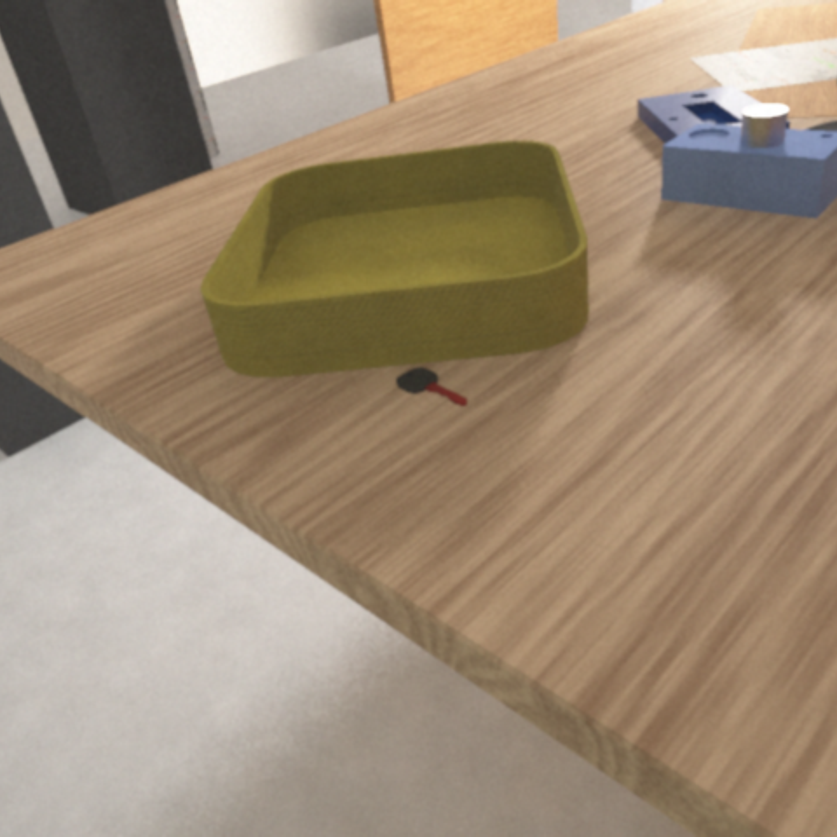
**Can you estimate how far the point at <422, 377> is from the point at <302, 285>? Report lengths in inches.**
7.6 inches

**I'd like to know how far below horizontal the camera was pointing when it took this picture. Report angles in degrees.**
34°

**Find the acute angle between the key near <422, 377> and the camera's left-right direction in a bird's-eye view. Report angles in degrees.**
49°

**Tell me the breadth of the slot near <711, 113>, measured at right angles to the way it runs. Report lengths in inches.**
1.4 inches

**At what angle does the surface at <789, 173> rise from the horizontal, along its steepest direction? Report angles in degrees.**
90°

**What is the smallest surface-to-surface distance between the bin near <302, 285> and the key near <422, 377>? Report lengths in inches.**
0.4 inches

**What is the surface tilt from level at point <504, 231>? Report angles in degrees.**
0°

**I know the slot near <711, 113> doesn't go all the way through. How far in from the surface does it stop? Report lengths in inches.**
0.5 inches

